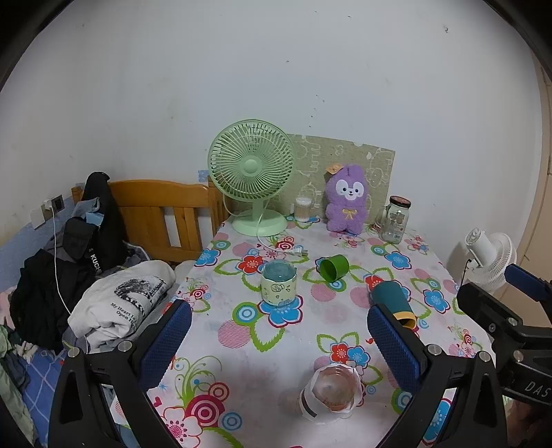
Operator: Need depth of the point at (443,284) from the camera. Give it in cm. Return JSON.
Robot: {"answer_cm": 43.4}
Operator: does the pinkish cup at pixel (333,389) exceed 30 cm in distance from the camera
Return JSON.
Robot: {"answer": false}
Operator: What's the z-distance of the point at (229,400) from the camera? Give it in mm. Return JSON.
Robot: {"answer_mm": 222}
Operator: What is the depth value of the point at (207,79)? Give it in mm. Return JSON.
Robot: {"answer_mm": 531}
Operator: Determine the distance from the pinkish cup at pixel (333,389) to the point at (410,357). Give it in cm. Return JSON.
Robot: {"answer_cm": 17.3}
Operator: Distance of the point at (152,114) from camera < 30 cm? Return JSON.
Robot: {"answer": false}
